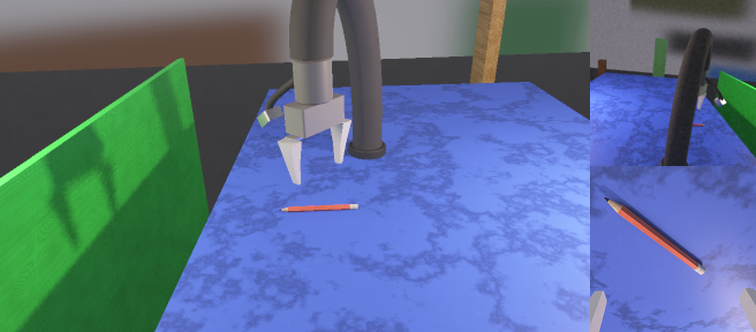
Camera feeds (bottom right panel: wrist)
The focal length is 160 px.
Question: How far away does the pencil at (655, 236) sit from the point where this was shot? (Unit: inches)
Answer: 6.6 inches

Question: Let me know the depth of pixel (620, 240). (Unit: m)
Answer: 0.178 meters

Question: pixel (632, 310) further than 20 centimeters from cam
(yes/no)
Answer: Yes

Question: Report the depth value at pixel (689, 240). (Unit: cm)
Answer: 18.8 centimeters

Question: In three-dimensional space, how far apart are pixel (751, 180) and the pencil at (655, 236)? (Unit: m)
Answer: 0.103 meters

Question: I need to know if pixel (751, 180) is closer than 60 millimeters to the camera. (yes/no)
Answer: No

